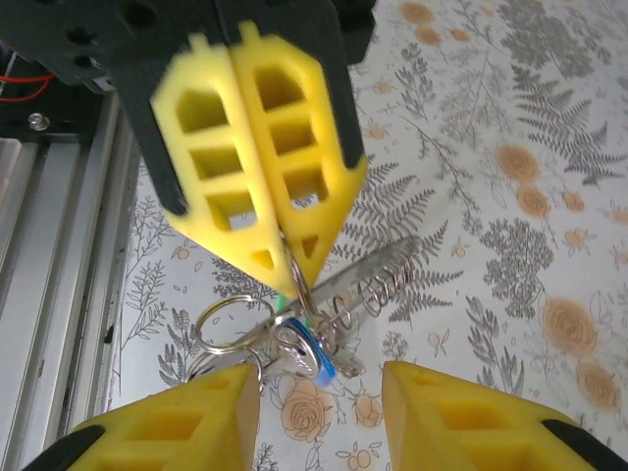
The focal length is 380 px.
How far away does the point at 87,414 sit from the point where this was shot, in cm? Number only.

22.1

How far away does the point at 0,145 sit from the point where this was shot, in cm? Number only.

28.1

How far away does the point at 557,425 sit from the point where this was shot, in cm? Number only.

6.1

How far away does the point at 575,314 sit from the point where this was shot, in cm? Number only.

27.9

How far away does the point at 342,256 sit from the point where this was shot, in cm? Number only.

27.8

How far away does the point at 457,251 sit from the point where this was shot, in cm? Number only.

29.2

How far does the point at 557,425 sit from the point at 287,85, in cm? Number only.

8.6

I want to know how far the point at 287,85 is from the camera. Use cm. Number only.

9.1

